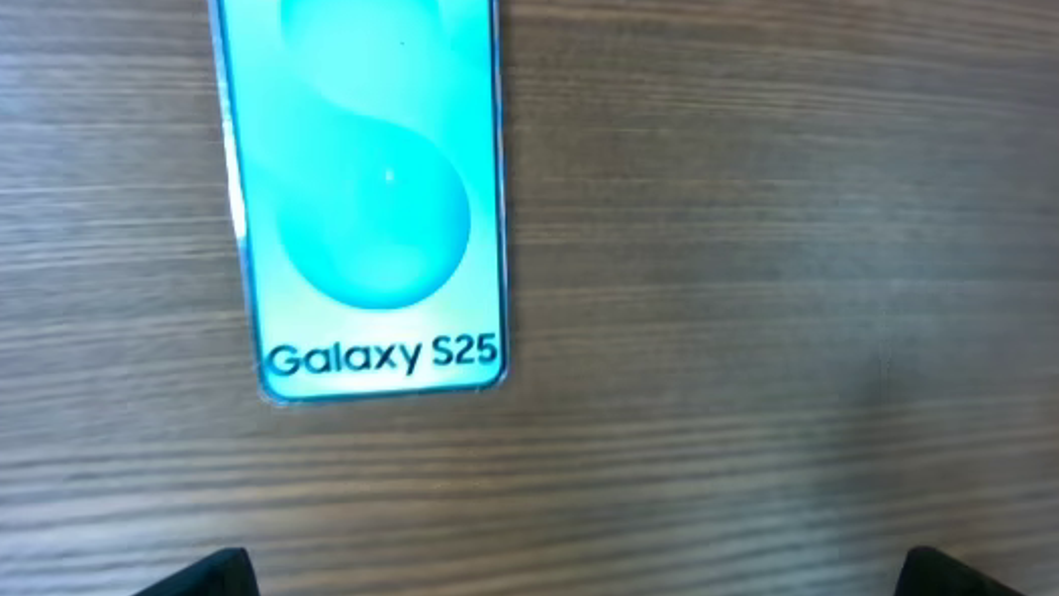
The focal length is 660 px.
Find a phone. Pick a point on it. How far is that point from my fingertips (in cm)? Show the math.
Where the fingertips would meet: pixel (576, 582), depth ≈ 9.5 cm
Phone: pixel (358, 65), depth ≈ 17.1 cm
Forward = object depth - fingertip depth = 17.1 - 9.5 = 7.6 cm
Right of the fingertips ≈ -5.8 cm
Down from the fingertips ≈ -10.9 cm
Straight-line distance = √(forward² + right² + down²) = √(7.6² + (-5.8)² + (-10.9)²) = 14.5 cm
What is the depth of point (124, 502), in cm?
18.4
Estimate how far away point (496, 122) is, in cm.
18.5
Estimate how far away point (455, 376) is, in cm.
19.8
